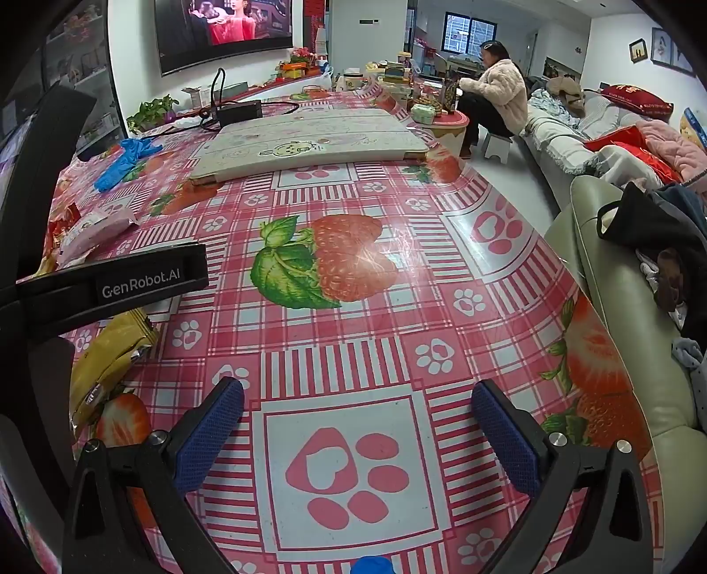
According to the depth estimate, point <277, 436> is 99mm from the camera.
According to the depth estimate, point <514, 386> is 109mm from the camera.
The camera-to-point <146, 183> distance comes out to 234mm.
